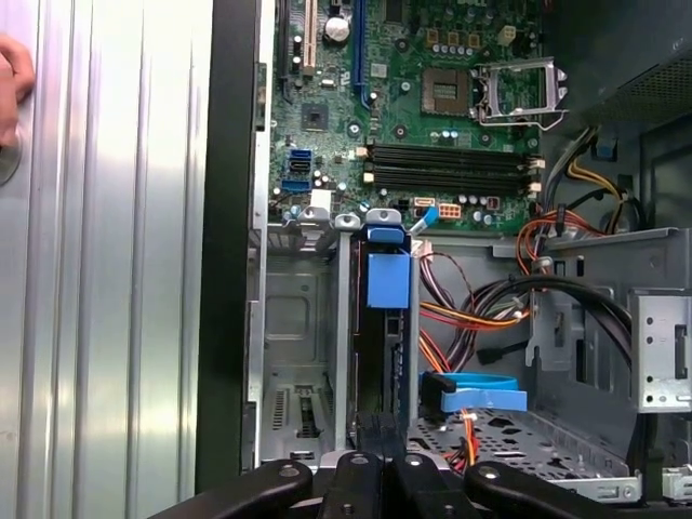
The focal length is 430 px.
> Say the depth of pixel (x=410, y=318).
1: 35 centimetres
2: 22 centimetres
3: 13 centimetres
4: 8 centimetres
2
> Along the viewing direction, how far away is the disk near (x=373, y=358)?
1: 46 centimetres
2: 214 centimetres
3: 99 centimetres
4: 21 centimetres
4
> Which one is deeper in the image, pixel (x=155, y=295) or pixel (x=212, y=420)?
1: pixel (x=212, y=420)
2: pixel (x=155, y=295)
2
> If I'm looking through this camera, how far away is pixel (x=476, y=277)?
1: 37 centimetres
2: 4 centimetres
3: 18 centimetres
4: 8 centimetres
1
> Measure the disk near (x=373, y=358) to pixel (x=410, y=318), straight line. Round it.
3 centimetres
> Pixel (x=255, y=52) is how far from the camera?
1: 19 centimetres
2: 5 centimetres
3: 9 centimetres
1
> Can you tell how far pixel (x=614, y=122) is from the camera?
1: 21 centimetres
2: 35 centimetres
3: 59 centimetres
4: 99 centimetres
2
